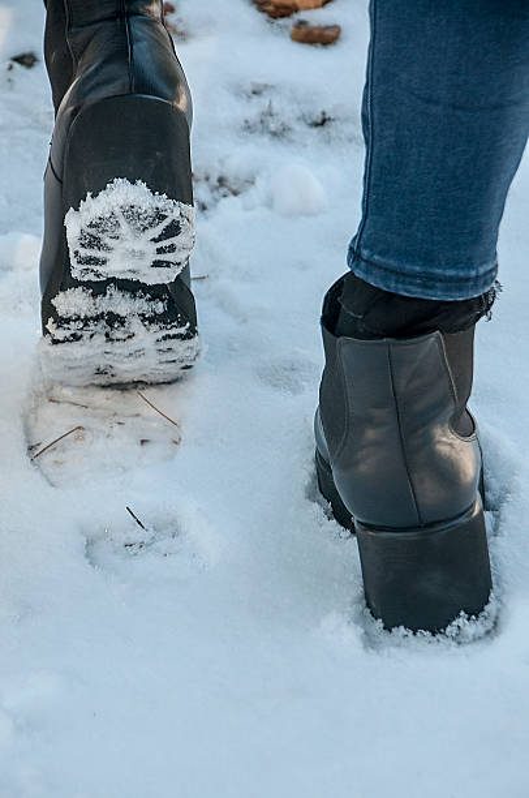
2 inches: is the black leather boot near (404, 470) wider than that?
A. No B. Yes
B. Yes
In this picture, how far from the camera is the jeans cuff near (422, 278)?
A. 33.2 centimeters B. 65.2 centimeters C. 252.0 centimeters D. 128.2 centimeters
B. 65.2 centimeters
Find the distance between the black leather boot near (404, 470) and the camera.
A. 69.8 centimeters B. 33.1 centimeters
A. 69.8 centimeters
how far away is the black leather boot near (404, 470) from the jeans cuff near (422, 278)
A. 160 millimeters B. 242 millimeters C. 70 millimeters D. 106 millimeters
D. 106 millimeters
